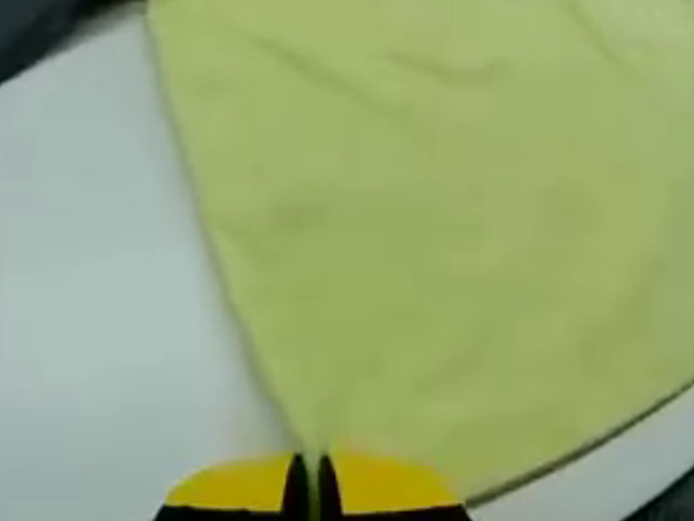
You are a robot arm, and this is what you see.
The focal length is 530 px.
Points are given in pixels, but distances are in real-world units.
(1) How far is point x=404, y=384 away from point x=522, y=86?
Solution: 5.4 inches
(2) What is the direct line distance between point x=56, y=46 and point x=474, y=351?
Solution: 8.3 inches
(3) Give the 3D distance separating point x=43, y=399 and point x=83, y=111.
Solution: 4.4 inches
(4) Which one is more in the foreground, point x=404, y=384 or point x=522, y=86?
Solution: point x=404, y=384
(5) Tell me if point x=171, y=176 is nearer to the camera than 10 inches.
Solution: yes
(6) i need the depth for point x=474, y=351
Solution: 5.8 inches
